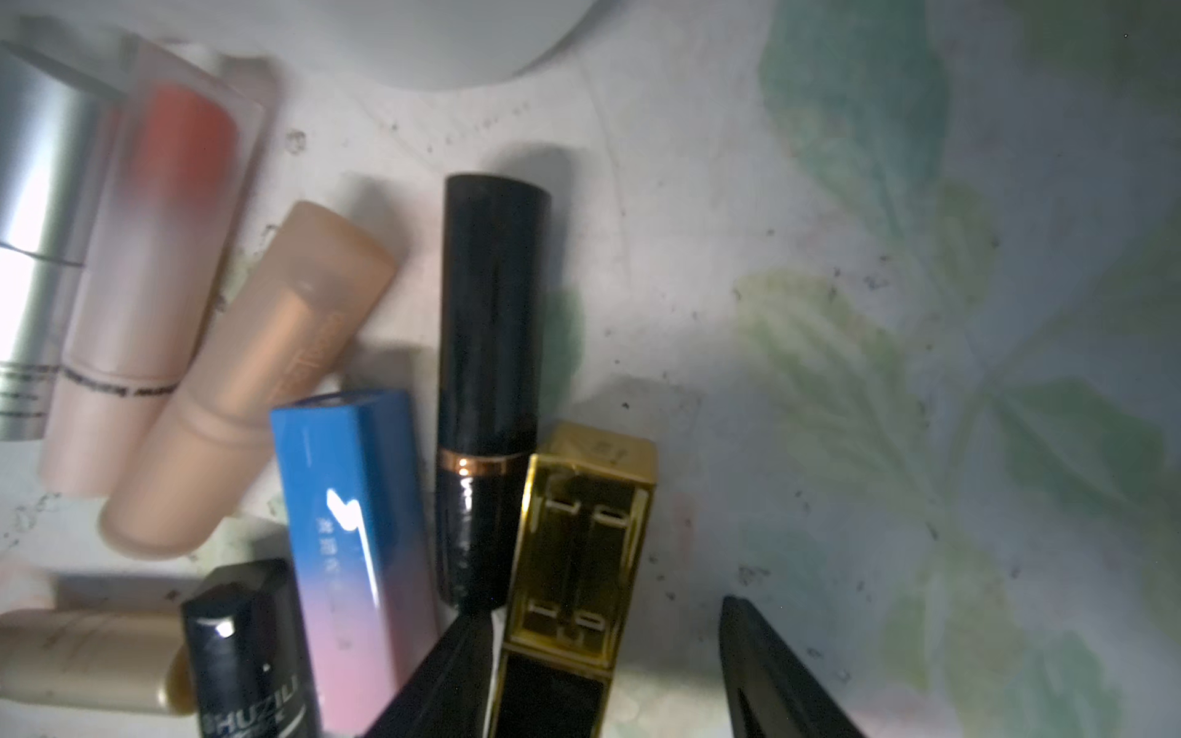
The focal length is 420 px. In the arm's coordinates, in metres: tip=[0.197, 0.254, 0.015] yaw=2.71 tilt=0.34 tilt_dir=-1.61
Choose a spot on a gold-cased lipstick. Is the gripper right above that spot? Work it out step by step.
Gold-cased lipstick: pixel (579, 511)
Going straight down, the gripper lands at: (598, 619)
Gap right in the image ≈ -0.002 m
Gap up in the image ≈ 0.030 m
Image right, in the arm's axes = (cos(yaw), sin(yaw)) = (cos(2.71), sin(2.71)) = (-0.908, 0.418)
Image up, in the arm's axes = (-sin(yaw), cos(yaw)) = (-0.418, -0.908)
Move = gap right × image right + gap up × image up = -0.002 × (-0.908, 0.418) + 0.030 × (-0.418, -0.908) = (-0.011, -0.028) m
Target = tip + move = (0.197, 0.254) + (-0.011, -0.028) = (0.186, 0.226) m
Distance to move = √((-0.011)² + (-0.028)²) = 0.030 m
Lined up (within 0.02 m)? 0.030 ≥ 0.02, so no
